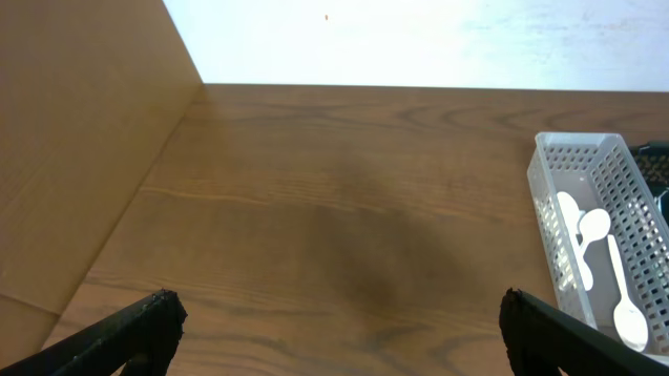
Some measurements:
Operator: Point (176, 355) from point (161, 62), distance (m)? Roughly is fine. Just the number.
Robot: 0.59
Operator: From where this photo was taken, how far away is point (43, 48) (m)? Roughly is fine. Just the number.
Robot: 0.50
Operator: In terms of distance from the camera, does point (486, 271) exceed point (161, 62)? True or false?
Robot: false
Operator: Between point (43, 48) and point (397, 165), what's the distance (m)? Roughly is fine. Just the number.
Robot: 0.60
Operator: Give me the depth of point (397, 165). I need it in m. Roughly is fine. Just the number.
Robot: 0.66
